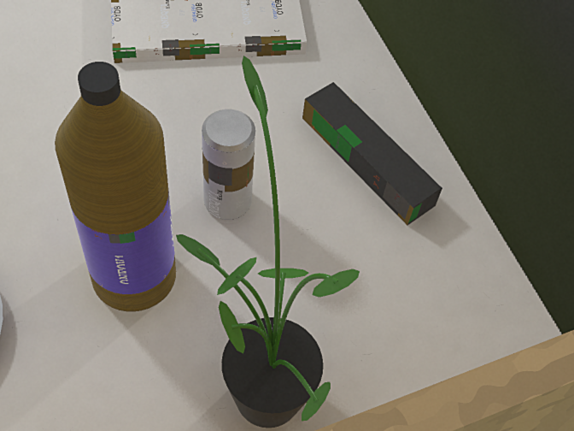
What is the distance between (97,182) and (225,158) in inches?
7.36

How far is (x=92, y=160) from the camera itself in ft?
2.203

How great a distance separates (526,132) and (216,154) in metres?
0.444

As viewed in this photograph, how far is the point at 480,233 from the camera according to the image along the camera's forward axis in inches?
37.67

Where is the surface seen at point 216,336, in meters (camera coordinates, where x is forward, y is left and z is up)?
(0.870, 0.071, -0.123)

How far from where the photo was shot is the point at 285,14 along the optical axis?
1084mm

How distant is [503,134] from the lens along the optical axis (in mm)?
1133

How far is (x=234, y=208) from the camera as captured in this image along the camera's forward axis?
0.921 meters

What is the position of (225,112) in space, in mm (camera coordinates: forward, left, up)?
(853, 61, 102)

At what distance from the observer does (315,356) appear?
0.778 m

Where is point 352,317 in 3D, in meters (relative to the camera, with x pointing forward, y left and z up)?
(0.891, -0.068, -0.106)

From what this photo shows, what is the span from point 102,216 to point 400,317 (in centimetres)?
33.9

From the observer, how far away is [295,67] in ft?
3.504

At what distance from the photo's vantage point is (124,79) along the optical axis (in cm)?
104.0

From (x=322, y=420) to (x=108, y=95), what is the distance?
38.5cm

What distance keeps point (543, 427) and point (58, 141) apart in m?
0.443

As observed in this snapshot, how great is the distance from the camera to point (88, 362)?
84.7 cm
